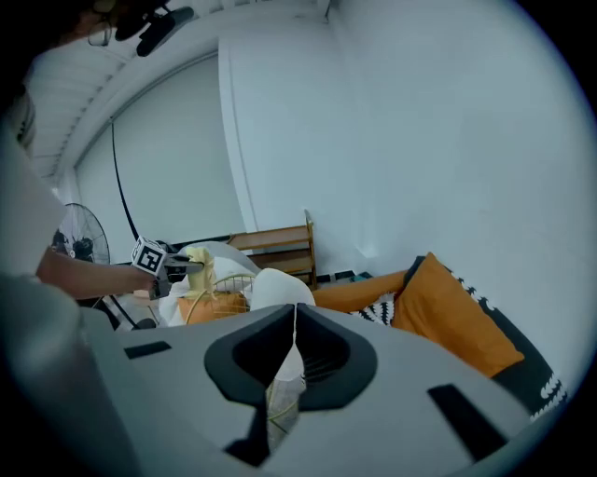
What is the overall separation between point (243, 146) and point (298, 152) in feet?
1.462

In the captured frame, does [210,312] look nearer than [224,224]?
Yes

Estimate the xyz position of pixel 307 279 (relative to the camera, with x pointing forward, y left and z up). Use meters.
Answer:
(1.401, -0.081, -0.455)

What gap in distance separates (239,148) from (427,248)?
143.7 centimetres

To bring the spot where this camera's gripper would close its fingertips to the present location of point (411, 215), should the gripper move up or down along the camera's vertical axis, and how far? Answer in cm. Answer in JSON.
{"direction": "up", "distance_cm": 16.8}

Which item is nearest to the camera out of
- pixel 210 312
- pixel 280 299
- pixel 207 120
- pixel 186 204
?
pixel 280 299

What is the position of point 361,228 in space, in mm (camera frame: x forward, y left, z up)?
(1250, -580, 66)

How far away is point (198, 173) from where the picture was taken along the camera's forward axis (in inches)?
44.37

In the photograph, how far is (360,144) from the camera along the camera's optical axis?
0.997 m

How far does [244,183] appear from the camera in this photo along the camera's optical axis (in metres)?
1.074

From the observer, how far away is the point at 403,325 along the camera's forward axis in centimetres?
45.9

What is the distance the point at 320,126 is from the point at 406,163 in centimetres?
70.7

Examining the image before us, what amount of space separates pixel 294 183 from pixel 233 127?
0.692 meters

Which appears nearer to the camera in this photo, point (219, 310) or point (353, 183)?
point (219, 310)

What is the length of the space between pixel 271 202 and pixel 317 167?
47.8 cm

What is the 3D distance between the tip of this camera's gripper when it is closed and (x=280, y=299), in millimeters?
329

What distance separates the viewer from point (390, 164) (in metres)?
0.758

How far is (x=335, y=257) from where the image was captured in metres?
1.392

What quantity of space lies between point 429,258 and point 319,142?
1.067 m

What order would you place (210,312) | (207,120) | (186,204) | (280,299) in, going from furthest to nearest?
(186,204) → (207,120) → (210,312) → (280,299)

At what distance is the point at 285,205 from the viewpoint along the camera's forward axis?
1175 mm

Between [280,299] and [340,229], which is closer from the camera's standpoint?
[280,299]

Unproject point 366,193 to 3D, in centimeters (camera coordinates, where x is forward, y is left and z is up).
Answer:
(111.5, -57.3, 36.5)

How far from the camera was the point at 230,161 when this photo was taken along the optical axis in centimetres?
100.3

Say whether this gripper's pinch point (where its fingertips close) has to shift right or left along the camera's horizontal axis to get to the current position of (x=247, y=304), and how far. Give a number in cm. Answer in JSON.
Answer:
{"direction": "left", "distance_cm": 27.8}

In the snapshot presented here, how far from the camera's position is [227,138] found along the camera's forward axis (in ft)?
3.047

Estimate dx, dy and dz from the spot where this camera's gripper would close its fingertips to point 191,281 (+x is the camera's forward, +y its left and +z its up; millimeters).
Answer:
(255, 327, -90)
